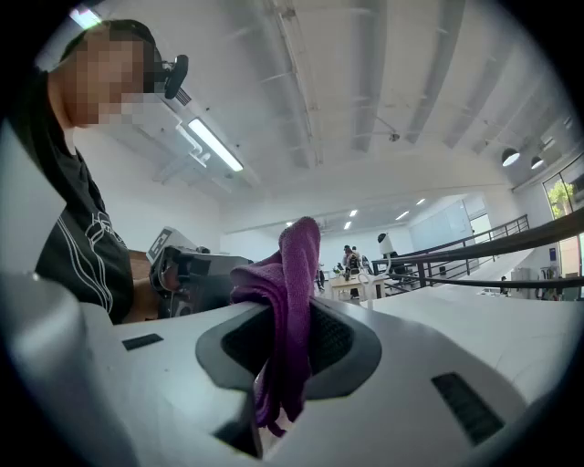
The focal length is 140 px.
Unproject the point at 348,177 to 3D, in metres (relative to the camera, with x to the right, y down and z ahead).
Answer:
(1.384, -1.311, 3.158)

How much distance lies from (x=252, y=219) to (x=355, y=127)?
3.28 m

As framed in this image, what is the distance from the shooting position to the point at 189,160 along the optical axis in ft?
6.11

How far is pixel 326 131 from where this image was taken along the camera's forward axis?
2.45 meters

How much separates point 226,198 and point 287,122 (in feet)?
9.07

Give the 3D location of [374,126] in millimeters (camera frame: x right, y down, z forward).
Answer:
(1818, -2300, 2345)

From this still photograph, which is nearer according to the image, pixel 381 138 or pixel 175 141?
pixel 175 141

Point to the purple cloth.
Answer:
(290,273)

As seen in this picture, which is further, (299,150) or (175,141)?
(299,150)

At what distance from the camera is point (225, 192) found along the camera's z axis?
372.1 centimetres

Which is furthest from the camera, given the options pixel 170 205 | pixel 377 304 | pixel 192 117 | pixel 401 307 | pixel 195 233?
pixel 195 233

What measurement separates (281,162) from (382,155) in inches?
106.72

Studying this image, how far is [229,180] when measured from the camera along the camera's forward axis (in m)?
3.31

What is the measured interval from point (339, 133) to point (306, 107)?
107.9 centimetres

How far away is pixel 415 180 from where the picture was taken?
2741mm

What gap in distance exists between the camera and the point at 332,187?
3.21 m

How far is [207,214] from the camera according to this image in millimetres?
3356

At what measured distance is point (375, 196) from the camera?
292.8 cm
